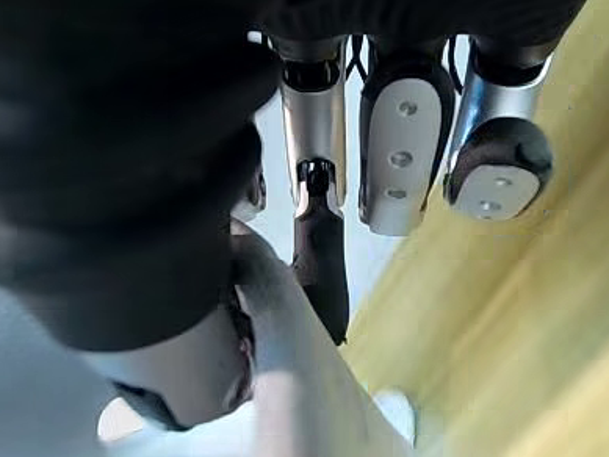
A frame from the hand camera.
Operator: I want to know how far point 168,288 is from the camera. (Unit: m) Reply in plain English.
Robot: Close to 0.065 meters.
Operator: hey which is further back, point 108,351 or point 13,74
Reply in plain English.
Robot: Point 108,351.
Operator: How far is point 511,125 from me, looking through this camera, in m? Reply in plain English.
Robot: The depth is 0.096 meters.
Operator: depth check: point 74,329 vs point 327,147, which is farther
Reply in plain English.
Robot: Farther: point 327,147
Operator: Measure point 511,125 to point 327,147, straight line. (Unit: m) Reply in plain English.
Robot: The distance is about 0.051 meters.
Operator: From this vantage point, how far off is point 235,360, in m? Reply in plain English.
Robot: It's roughly 0.085 meters from the lens.
